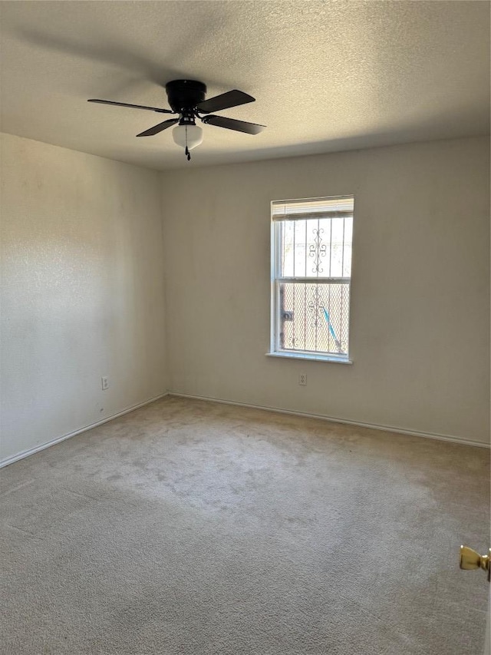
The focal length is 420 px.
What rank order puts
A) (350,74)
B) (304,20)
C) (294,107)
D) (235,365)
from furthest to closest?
(235,365) → (294,107) → (350,74) → (304,20)

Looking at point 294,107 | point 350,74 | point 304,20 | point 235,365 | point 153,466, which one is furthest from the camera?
point 235,365

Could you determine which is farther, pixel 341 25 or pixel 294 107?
pixel 294 107

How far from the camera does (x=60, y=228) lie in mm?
3514

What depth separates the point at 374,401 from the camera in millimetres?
3838

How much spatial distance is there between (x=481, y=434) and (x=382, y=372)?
2.96 ft

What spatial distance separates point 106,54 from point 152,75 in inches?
10.4

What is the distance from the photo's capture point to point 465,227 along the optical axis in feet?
10.9

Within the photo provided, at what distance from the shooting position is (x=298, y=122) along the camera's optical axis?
2846mm

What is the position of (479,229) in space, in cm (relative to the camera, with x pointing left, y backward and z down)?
(-181, -328, -76)

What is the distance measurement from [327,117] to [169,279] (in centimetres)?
251

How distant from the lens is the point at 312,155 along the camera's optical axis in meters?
3.79

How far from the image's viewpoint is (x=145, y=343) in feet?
14.9

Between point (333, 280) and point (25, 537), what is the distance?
9.83ft

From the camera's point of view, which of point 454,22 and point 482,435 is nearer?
point 454,22

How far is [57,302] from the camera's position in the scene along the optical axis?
3.53 meters

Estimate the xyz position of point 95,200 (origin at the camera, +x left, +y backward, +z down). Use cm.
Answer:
(135, -382, -114)

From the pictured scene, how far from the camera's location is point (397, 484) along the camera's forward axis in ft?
9.46

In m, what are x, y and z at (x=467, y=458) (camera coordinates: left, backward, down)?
(-1.70, -3.24, 1.00)

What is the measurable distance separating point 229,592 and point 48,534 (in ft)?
3.63

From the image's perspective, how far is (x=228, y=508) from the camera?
8.54ft

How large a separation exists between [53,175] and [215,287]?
1796 mm

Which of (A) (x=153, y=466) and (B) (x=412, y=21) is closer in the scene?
(B) (x=412, y=21)
